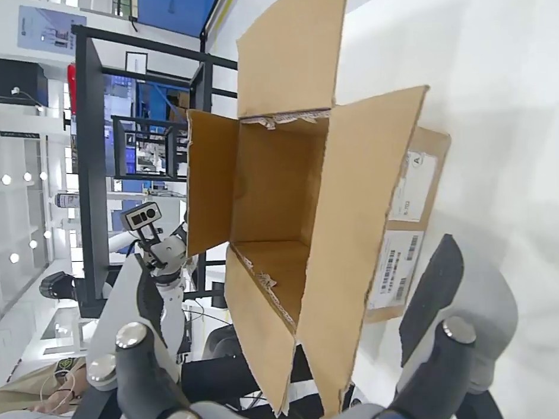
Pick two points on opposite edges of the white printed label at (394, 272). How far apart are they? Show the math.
Real span ≈ 10.0 cm
Edges: (386, 307), (405, 230)
Span in the image = √((405 − 386)² + (307 − 230)²) = 79 px
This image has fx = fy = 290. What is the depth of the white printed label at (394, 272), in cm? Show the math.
Depth = focal length × real span / span in the image = 290 × 10.0 / 79 = 36.7 cm
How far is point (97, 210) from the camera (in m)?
0.877
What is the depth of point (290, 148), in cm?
55.0
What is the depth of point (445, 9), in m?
0.322
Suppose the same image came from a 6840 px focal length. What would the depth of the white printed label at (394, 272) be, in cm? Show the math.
Depth = focal length × real span / span in the image = 6840 × 10.0 / 79 = 865.8 cm
